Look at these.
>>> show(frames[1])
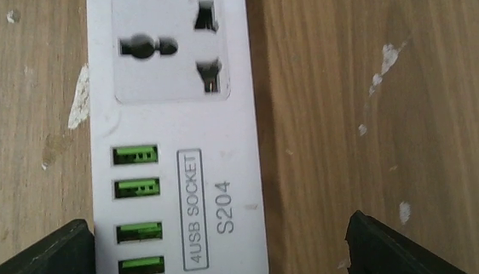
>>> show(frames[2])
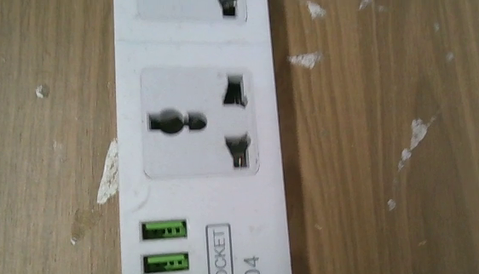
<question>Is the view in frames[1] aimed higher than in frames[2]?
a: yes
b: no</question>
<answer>b</answer>
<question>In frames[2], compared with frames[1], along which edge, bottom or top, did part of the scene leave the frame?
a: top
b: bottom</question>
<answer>b</answer>
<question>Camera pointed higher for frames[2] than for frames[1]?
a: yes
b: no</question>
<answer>a</answer>
